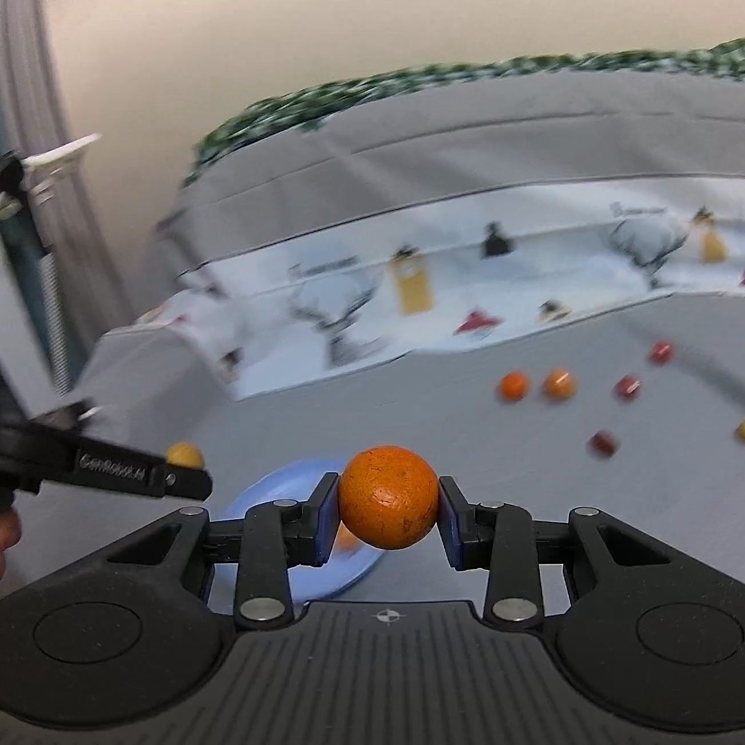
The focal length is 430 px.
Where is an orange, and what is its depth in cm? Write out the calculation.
Position in the image: (388, 490)
Edges: (388, 446), (388, 549)
Apparent span = 549 - 446 = 103 px
Real span ≈ 3.2 cm
Distance = focal length × real span / apparent span = 430 × 3.2 / 103 = 13.4 cm
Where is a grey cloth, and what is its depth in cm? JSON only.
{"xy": [436, 143], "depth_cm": 67.4}
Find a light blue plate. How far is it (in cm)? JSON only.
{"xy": [296, 479], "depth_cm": 50.4}
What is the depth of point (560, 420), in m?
0.50
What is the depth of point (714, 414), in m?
0.42
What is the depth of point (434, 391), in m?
0.61
